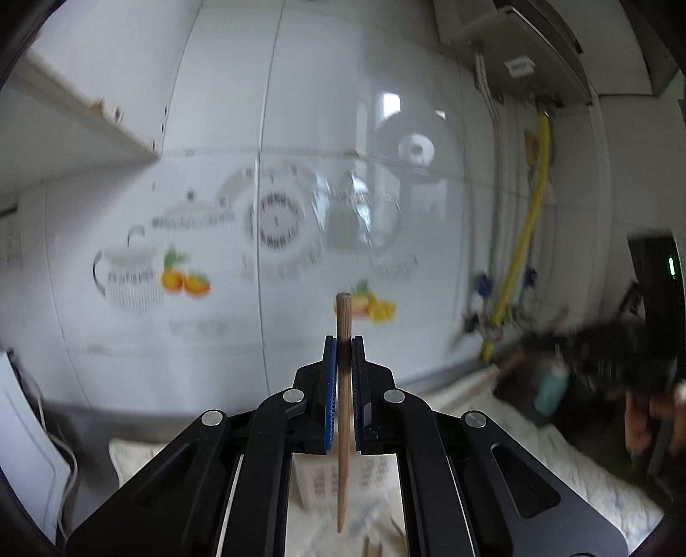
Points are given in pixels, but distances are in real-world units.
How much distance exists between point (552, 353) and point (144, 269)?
425 millimetres

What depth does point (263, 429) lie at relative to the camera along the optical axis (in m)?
0.062

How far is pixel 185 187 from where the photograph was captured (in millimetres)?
252

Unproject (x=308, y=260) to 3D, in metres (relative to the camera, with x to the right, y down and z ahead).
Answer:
(-0.047, -0.021, 0.330)

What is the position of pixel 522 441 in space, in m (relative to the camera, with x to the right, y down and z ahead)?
(0.349, 0.326, 0.359)

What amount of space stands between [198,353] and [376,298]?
26.1cm

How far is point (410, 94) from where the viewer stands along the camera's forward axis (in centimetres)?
32.7

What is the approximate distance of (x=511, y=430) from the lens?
15.65 inches

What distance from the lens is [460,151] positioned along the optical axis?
0.383 m

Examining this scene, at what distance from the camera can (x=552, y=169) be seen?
1.536 ft

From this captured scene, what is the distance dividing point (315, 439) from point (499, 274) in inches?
21.04

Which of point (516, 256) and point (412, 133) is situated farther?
point (516, 256)

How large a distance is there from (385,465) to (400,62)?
58.1 cm

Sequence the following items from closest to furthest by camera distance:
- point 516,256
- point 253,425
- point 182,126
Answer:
point 253,425 → point 182,126 → point 516,256

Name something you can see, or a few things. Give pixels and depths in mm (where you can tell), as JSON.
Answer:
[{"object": "wooden chopstick", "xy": [342, 407]}, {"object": "white holder", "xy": [317, 480], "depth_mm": 247}]

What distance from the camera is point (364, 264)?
360 millimetres

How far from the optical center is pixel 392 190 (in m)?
0.352
